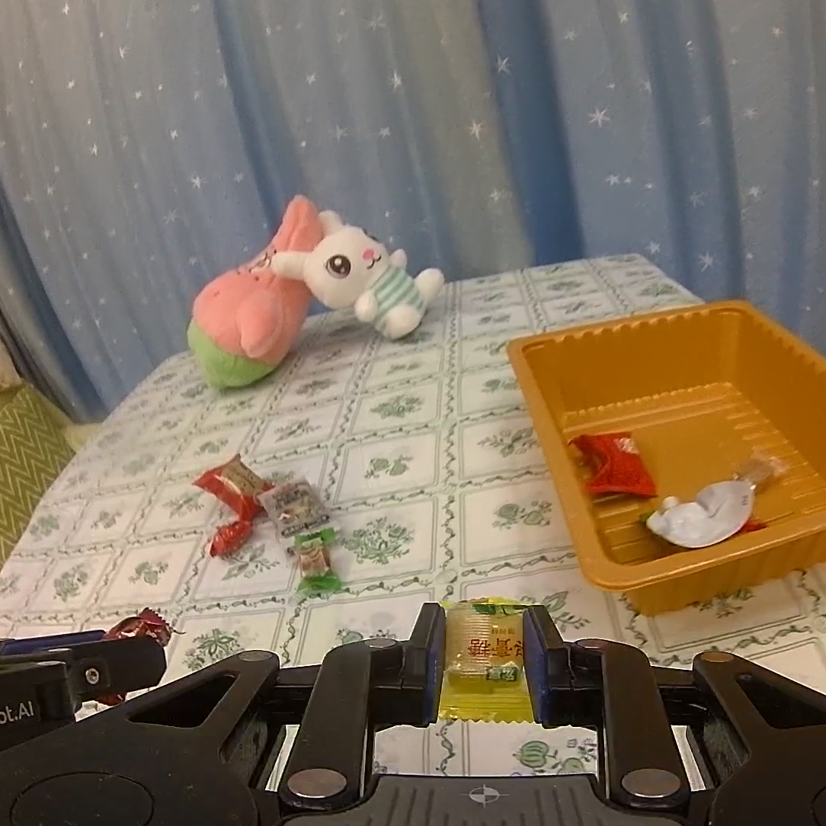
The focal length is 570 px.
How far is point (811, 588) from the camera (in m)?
0.271
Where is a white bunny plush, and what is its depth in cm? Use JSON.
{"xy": [351, 270], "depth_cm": 59.8}
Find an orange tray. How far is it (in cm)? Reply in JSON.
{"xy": [711, 386], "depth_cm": 44.9}
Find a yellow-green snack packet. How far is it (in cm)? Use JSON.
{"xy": [482, 679], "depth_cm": 12.5}
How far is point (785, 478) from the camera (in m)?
0.345
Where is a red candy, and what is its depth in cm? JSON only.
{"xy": [613, 459], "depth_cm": 35.9}
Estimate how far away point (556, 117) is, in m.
0.730
